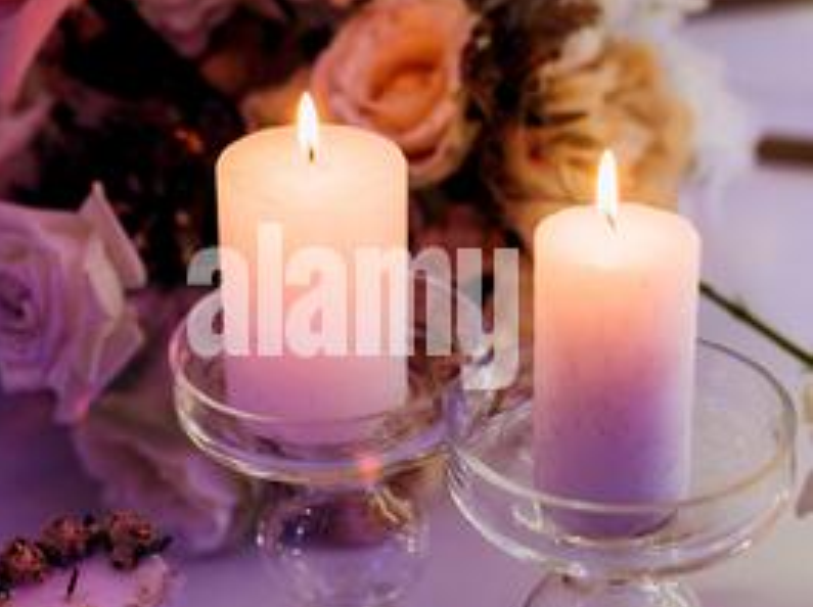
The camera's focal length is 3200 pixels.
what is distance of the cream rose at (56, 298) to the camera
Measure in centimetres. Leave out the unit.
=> 99.8
